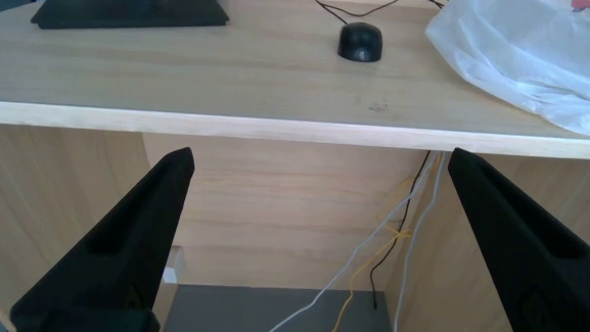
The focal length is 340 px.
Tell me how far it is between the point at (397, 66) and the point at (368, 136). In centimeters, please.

Just about 16.6 cm.

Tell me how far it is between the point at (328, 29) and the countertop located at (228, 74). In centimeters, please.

Just about 22.0 cm.

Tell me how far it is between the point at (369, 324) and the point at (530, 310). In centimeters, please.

Just about 114.2 cm.

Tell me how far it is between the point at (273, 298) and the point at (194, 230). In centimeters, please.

Just about 37.6 cm.

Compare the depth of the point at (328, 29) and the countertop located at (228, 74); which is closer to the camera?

Pretty sure it's the countertop located at (228, 74).

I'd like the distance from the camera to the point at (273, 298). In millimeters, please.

It's roughly 1145 mm from the lens.

